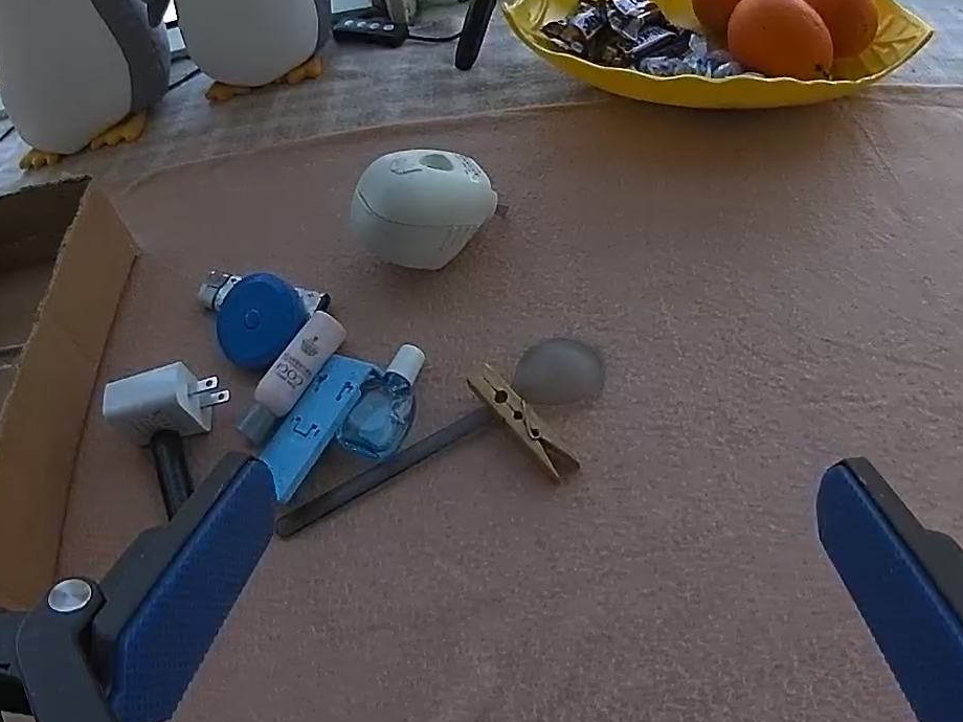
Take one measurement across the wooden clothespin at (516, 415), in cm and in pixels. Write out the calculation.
Real size ≈ 5.6 cm
Endpoints: (479, 374), (569, 474)
Size in the image = √((569 − 479)² + (474 − 374)²) = 135 px
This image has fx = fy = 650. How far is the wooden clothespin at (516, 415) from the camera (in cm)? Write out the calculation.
Depth = focal length × real size ÷ size in the image = 650 × 5.6 ÷ 135 = 27.0 cm
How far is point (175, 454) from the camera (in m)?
0.259
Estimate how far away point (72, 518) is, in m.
0.246
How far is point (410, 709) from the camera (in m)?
0.197
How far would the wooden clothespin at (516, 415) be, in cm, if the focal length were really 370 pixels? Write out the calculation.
Depth = focal length × real size ÷ size in the image = 370 × 5.6 ÷ 135 = 15.3 cm
